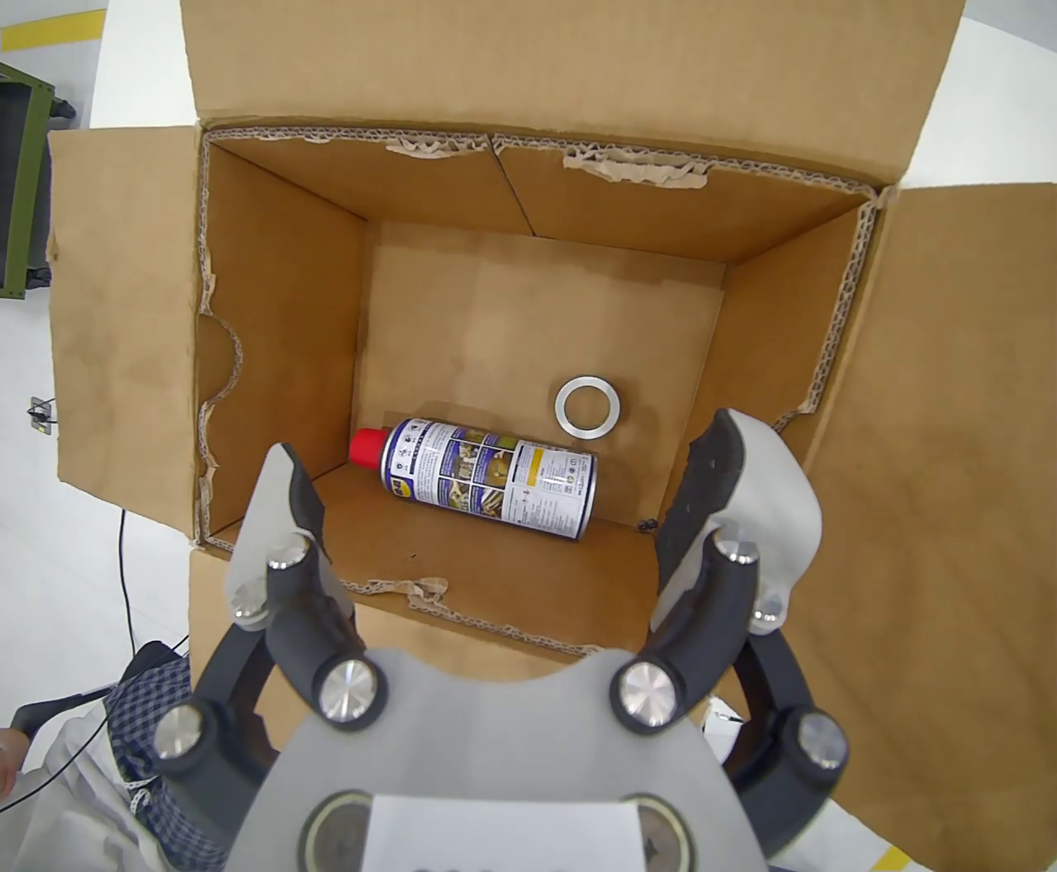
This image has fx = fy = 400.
Q1. How far should the jaws open to grab the spray can located at (497,476)?
A1. 60 mm

Q2. Tell me how long the spray can located at (497,476) is, end to end.
A2. 189 mm

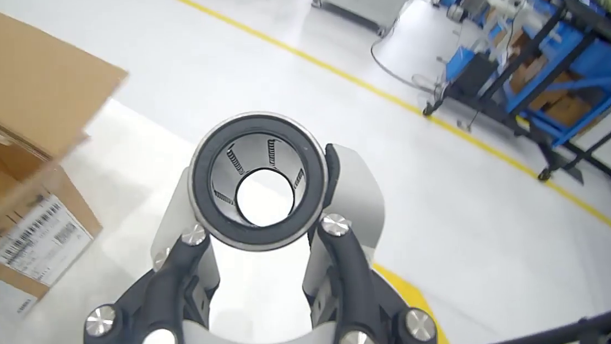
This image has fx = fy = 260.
Q3. How far should the jaws open to grab the metal cylinder sleeve located at (247,144)?
A3. 48 mm

